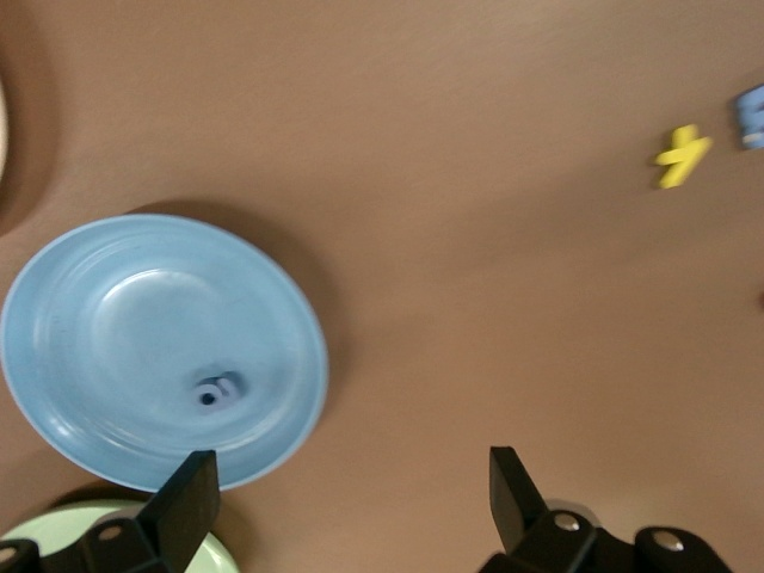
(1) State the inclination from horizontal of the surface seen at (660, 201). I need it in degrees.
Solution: 0°
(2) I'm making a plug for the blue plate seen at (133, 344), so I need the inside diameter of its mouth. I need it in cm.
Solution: 18.8 centimeters
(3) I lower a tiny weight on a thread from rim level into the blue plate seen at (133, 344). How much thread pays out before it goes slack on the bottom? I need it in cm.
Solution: 2.1 centimeters
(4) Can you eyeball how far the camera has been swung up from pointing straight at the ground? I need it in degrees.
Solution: 20°
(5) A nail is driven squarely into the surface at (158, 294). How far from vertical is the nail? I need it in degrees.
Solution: 1°
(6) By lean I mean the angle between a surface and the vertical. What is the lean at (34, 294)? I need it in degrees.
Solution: 41°
